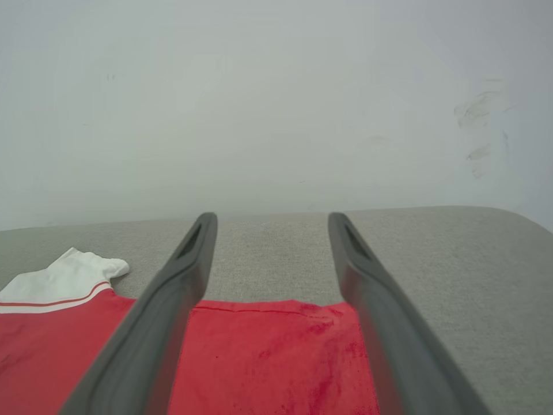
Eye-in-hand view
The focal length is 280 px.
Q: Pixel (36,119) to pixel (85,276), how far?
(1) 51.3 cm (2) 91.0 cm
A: (1)
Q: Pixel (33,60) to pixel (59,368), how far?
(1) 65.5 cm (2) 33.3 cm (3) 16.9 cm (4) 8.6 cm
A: (1)
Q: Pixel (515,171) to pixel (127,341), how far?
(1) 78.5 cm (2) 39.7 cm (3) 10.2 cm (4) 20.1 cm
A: (1)
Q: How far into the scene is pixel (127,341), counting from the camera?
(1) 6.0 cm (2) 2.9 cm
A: (1)
